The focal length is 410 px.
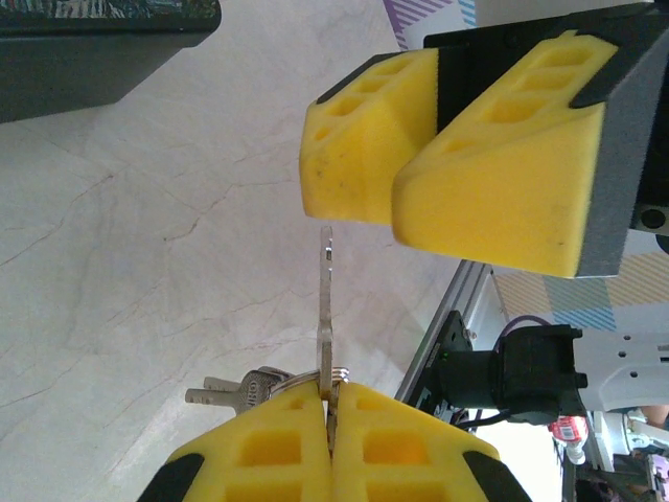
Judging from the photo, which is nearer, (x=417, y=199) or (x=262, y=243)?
(x=417, y=199)

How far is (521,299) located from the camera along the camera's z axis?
0.728 metres

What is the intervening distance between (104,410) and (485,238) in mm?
193

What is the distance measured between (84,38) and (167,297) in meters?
0.136

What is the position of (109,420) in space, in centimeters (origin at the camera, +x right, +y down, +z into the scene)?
(-10.4, 8.0, 19.3)

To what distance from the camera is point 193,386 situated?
0.231 metres

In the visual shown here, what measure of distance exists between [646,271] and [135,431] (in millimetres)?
694

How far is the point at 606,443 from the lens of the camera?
113.8cm

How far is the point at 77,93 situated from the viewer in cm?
18.3

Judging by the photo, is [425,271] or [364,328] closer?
[364,328]

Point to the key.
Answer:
(325, 298)

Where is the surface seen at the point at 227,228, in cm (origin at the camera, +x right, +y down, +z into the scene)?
(-6.6, -1.6, 27.0)

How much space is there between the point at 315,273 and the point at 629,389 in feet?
0.920

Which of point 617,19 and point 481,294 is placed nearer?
point 617,19

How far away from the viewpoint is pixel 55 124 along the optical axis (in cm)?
19.7

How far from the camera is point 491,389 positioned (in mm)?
416

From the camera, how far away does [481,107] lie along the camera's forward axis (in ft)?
0.278

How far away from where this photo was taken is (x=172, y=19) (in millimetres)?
157
